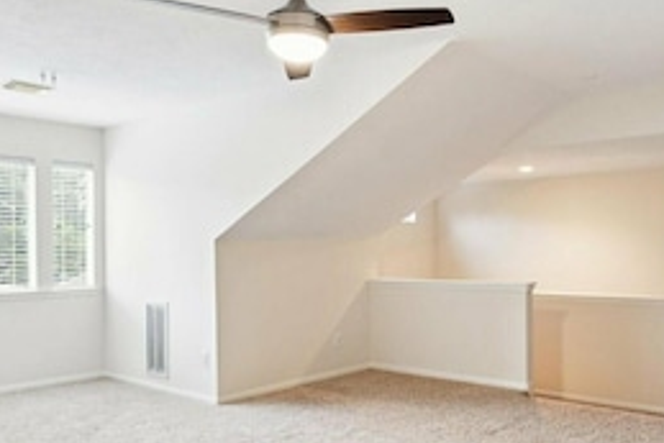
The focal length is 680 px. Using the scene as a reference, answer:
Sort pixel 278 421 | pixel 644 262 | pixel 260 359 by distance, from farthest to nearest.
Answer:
1. pixel 644 262
2. pixel 260 359
3. pixel 278 421

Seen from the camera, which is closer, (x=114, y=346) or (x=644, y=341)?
(x=644, y=341)

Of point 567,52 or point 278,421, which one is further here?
point 278,421

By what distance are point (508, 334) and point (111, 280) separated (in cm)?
381

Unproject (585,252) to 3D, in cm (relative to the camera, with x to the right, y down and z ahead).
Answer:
(317, 39, 812)

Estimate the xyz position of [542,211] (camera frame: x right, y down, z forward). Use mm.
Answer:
(2727, -120, 8507)

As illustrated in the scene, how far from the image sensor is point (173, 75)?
490 cm

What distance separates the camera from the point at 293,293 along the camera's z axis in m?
6.24

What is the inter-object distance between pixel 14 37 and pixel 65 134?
2.68 meters

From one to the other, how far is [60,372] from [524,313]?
4281 millimetres

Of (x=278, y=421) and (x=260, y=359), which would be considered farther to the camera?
(x=260, y=359)

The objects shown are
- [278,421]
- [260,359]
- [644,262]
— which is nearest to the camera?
[278,421]

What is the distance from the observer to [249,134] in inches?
212

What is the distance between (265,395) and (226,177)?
186 cm

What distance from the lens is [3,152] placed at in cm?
636

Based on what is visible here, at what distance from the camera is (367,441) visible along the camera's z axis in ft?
14.5

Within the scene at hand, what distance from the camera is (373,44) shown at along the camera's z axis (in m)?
4.18

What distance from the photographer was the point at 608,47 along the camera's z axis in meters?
4.08

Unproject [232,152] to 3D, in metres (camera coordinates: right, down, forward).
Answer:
(-0.75, -0.53, 5.52)

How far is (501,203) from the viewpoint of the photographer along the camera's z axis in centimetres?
888

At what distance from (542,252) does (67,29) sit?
6296 mm

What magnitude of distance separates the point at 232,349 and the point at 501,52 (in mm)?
3205

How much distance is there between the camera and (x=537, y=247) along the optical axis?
854 cm
